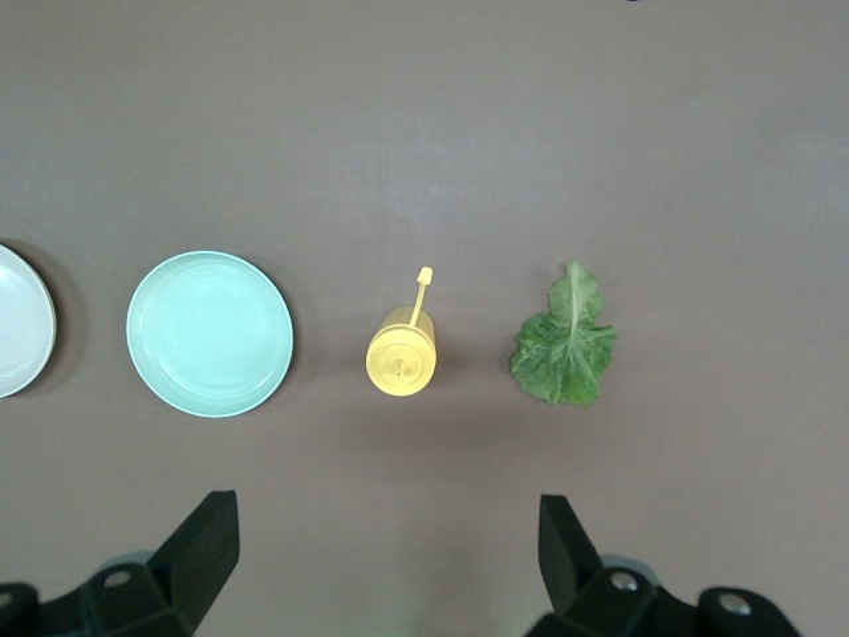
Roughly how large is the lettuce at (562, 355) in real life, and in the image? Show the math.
Actual size ≈ 15.1 cm
Endpoints: (540, 400), (597, 286)
Size in pixels = √((597 − 540)² + (400 − 286)²) = 127 px
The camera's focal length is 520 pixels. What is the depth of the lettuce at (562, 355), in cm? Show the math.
Depth = focal length × actual size ÷ size in pixels = 520 × 15.1 ÷ 127 = 61.8 cm
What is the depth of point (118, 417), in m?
0.644
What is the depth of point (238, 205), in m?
0.602
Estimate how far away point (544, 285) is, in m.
0.607
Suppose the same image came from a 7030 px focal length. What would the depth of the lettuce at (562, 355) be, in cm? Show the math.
Depth = focal length × actual size ÷ size in pixels = 7030 × 15.1 ÷ 127 = 835.9 cm
